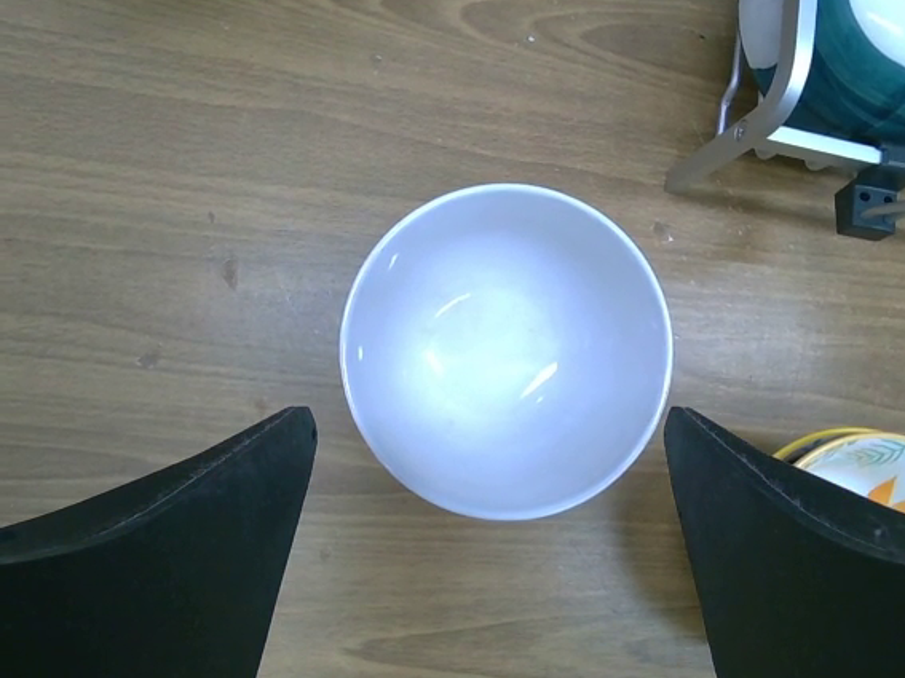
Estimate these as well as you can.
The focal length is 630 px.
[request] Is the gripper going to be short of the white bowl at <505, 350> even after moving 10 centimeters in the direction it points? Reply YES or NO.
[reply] NO
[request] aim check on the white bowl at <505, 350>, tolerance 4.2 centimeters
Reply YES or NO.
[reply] NO
